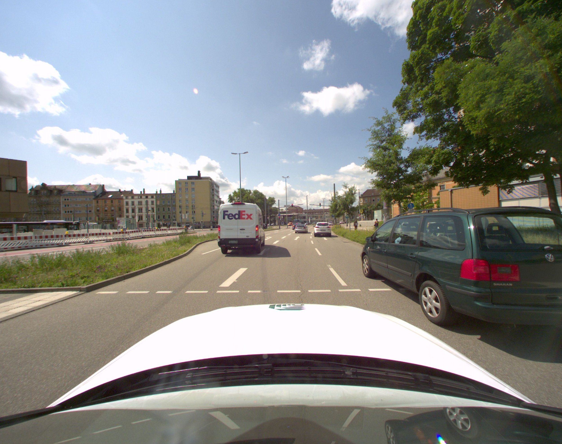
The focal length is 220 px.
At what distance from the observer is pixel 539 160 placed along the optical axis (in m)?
10.4

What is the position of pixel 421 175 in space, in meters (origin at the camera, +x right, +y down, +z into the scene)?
(6.58, -2.17, 10.09)

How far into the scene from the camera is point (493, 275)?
7.57 feet

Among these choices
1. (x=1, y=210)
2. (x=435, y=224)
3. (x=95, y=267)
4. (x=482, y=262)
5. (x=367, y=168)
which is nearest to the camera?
(x=482, y=262)

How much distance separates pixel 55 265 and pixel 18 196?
20.6 metres

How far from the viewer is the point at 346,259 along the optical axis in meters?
8.88

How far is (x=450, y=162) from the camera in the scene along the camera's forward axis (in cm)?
1587

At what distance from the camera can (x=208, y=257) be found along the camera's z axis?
10072 mm

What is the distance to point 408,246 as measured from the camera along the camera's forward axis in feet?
12.7

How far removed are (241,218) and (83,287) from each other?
598 cm

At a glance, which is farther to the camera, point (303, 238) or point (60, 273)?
point (303, 238)

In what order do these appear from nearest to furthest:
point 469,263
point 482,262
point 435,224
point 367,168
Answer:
point 482,262
point 469,263
point 435,224
point 367,168

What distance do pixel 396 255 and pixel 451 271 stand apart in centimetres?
137

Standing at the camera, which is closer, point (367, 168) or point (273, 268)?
point (273, 268)

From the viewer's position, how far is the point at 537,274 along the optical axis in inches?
88.1

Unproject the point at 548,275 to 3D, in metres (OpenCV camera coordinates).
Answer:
(2.69, 0.53, 2.15)

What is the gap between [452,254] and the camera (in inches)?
112

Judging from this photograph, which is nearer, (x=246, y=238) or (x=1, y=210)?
(x=246, y=238)

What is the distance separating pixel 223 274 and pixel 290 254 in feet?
15.9

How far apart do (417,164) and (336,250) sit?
18.4ft

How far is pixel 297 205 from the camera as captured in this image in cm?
5407

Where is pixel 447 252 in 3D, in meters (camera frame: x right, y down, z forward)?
(2.29, 0.42, 2.95)

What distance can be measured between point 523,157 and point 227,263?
1622 cm
